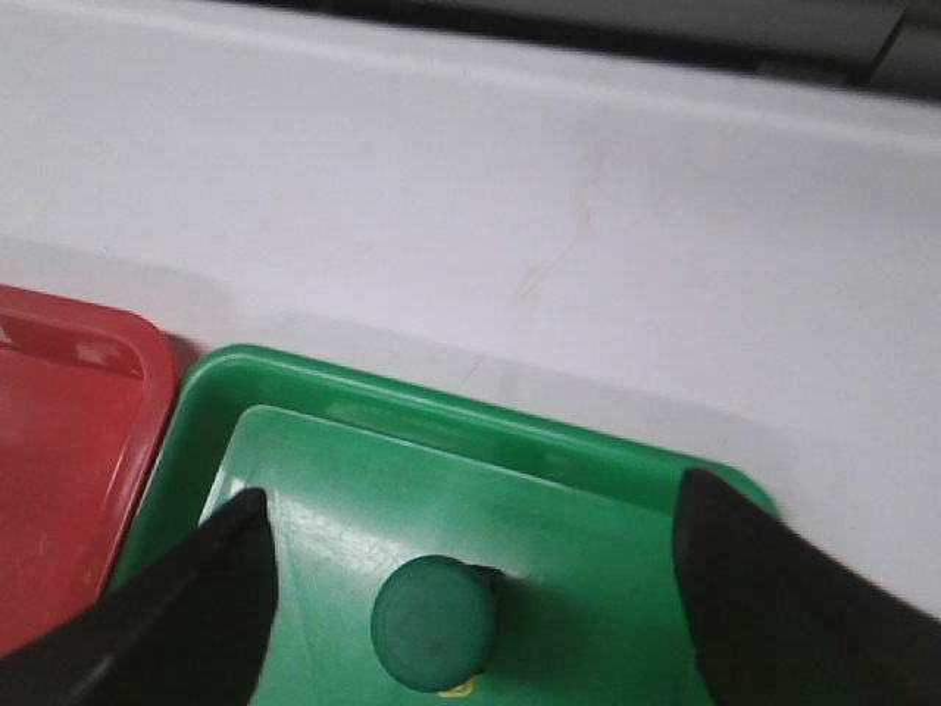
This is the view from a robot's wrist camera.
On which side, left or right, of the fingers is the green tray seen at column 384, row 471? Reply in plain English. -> Compared with the jaws, the green tray seen at column 384, row 471 is off to the left.
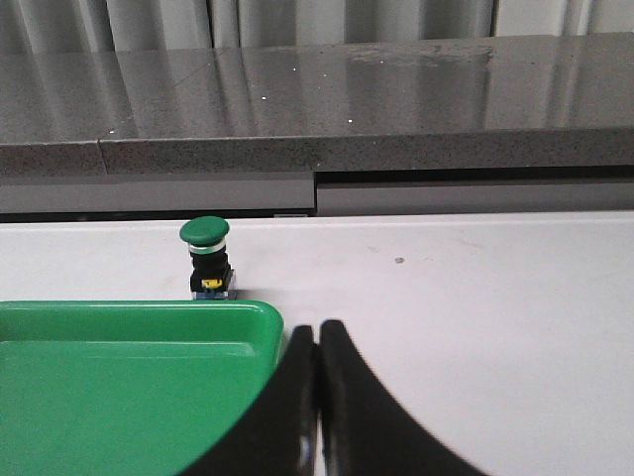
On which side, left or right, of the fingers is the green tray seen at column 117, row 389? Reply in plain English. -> Compared with the jaws, the green tray seen at column 117, row 389 is off to the left.
